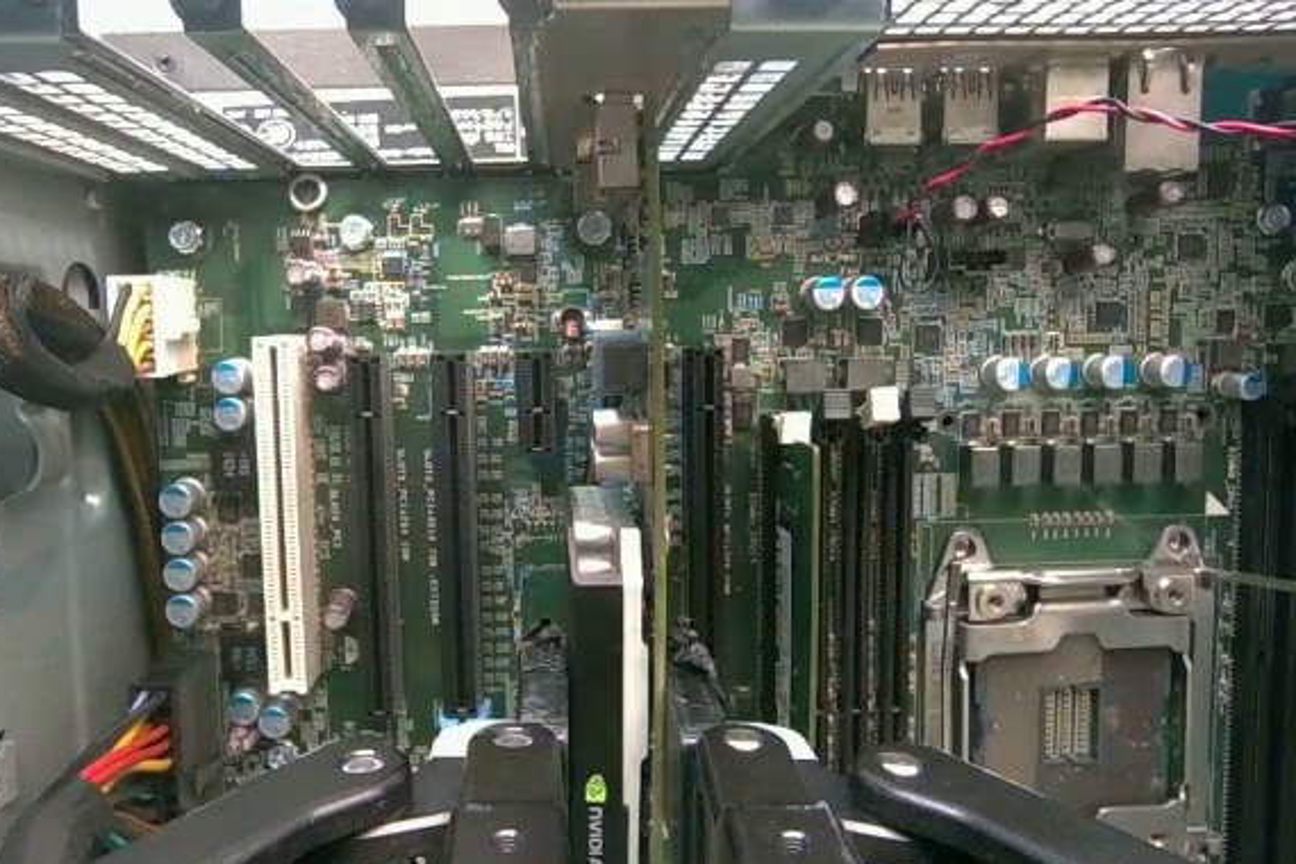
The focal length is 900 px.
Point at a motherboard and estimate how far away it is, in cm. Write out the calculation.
Location: (956, 405)
Edge pixels: (160, 406), (1241, 498)
Size in pixels = sqrt((1241 - 160)**2 + (498 - 406)**2) = 1085 px
Real size ~ 27.5 cm
Depth = focal length * real size / size in pixels = 900 * 27.5 / 1085 = 22.8 cm
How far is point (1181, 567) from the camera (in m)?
0.227
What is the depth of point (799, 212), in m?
0.221
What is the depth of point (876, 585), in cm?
22.6
